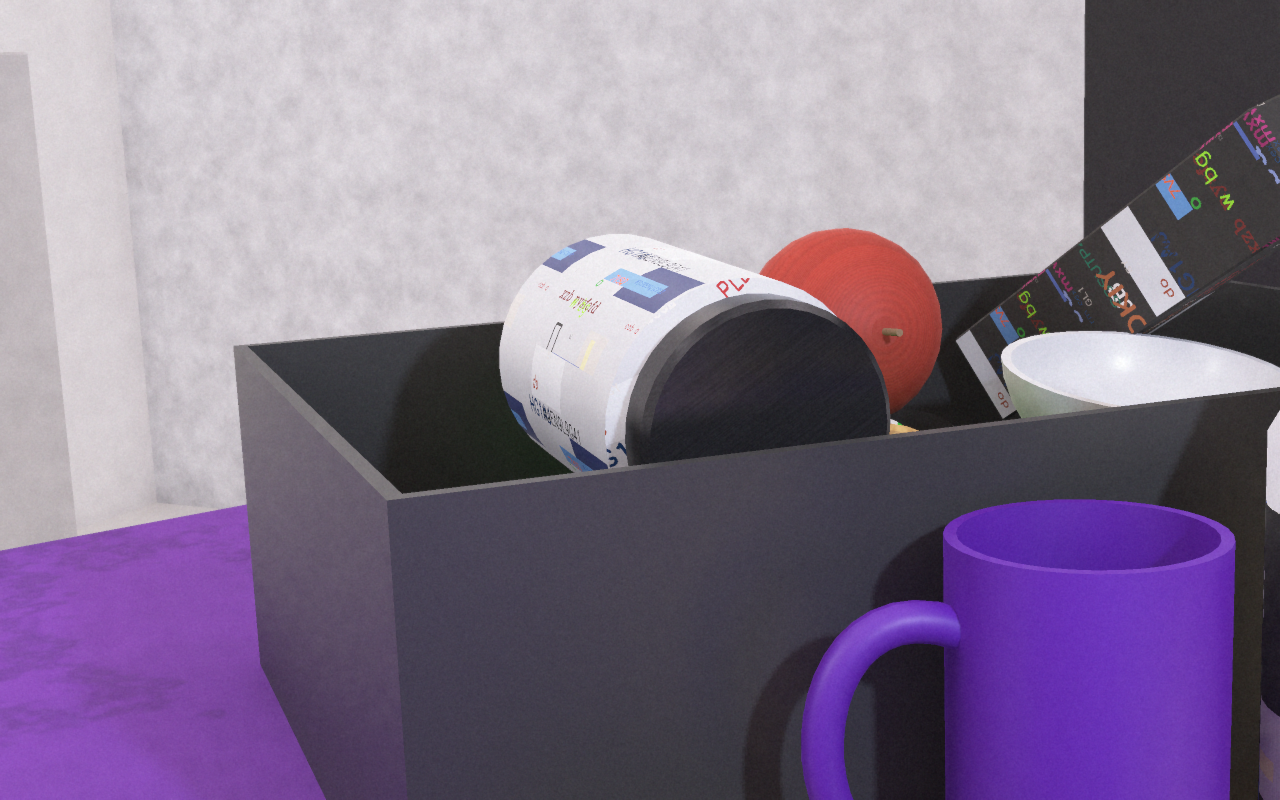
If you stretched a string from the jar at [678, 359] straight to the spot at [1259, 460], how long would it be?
164 mm
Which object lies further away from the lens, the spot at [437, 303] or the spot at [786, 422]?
The spot at [437, 303]
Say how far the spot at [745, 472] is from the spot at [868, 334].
179 mm
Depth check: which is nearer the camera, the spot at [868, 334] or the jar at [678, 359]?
The jar at [678, 359]
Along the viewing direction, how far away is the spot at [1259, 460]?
476 mm
